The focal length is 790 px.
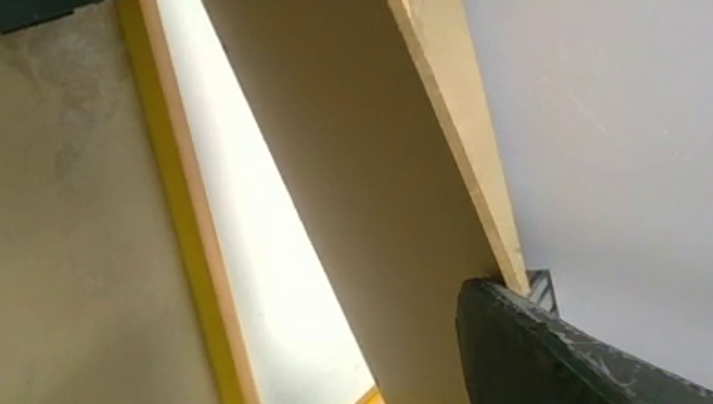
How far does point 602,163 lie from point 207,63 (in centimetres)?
53.5

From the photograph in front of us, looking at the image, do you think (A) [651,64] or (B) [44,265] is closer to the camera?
(B) [44,265]

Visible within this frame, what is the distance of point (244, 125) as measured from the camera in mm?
547

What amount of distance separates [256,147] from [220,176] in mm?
46

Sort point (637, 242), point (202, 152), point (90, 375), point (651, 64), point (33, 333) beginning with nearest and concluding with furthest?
point (33, 333) → point (90, 375) → point (202, 152) → point (651, 64) → point (637, 242)

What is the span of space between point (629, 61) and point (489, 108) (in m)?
0.163

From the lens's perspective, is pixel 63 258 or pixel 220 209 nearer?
pixel 63 258

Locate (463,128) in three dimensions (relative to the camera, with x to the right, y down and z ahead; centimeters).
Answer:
(11.2, -8.0, 86.6)

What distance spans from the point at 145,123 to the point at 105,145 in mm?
35

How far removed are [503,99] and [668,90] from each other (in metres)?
0.172

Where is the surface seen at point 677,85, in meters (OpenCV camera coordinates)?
(0.322, -0.120, 0.833)

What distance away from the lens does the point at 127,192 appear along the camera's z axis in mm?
458

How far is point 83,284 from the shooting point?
0.428 metres

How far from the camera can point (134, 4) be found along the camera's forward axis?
1.497 ft

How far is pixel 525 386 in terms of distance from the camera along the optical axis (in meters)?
0.116

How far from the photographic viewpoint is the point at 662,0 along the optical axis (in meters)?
0.807

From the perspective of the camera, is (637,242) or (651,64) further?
(637,242)

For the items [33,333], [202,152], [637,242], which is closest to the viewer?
[33,333]

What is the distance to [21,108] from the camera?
399 millimetres

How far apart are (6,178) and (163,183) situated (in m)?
0.112

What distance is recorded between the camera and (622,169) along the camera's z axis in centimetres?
89.6

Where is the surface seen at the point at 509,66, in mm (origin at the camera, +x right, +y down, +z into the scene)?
(169, -153, 905)

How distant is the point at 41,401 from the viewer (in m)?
0.401
